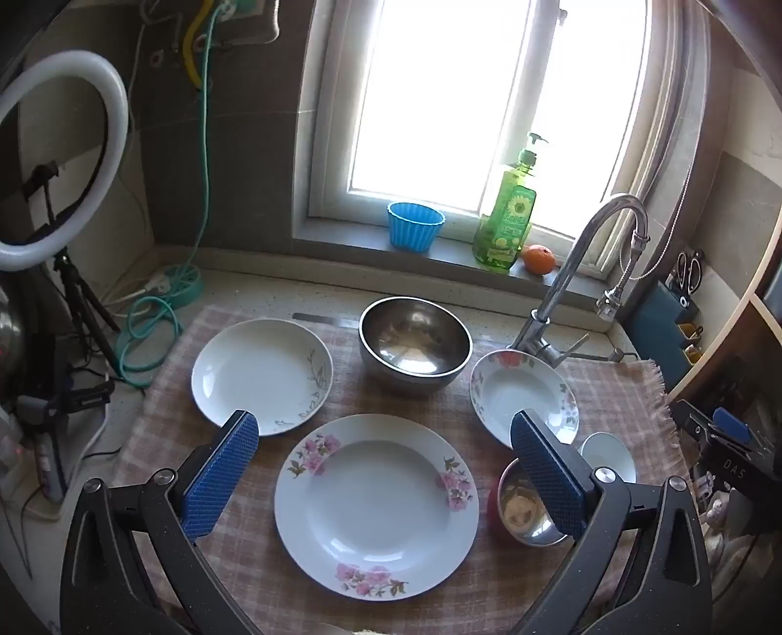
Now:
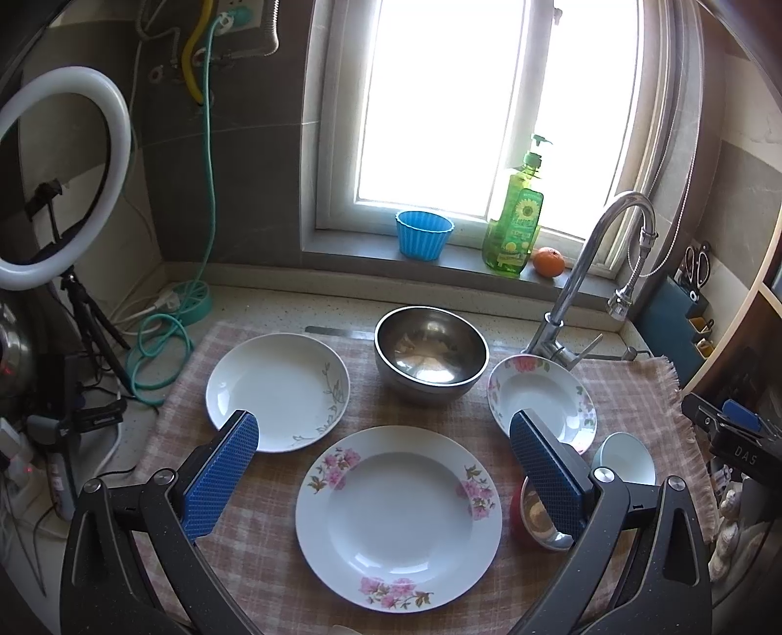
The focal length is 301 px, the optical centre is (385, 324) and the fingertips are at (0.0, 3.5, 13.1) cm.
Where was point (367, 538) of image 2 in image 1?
[344, 524]
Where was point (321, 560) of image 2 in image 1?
[299, 546]
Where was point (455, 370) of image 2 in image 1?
[438, 361]
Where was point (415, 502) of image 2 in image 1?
[393, 491]
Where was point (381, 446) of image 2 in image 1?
[362, 433]
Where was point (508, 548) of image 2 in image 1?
[484, 541]
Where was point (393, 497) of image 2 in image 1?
[372, 485]
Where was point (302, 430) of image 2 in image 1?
[284, 414]
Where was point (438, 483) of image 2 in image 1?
[416, 473]
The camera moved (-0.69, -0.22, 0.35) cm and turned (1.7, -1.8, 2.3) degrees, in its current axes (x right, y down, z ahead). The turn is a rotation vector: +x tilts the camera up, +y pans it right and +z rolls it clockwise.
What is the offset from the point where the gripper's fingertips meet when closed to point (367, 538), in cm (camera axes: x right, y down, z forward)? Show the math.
In image 1: (344, 524)
Lens distortion: too large to triangulate
Estimated depth ≈ 23.7 cm
Right of the camera ≈ -1.7 cm
Down from the camera ≈ 20.6 cm
From the fingertips = (right, down, depth) − fingertips = (-1.7, 20.6, 23.7) − (0.0, 3.5, 13.1) = (-1.7, 17.1, 10.6) cm
Would closing now pinch that exact spot? no
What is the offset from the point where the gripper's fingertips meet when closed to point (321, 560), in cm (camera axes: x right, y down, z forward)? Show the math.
In image 1: (299, 546)
Lens distortion: too large to triangulate
Estimated depth ≈ 20.1 cm
Right of the camera ≈ -5.7 cm
Down from the camera ≈ 20.9 cm
From the fingertips = (right, down, depth) − fingertips = (-5.7, 20.9, 20.1) − (0.0, 3.5, 13.1) = (-5.7, 17.4, 7.0) cm
Would closing now pinch that exact spot? no
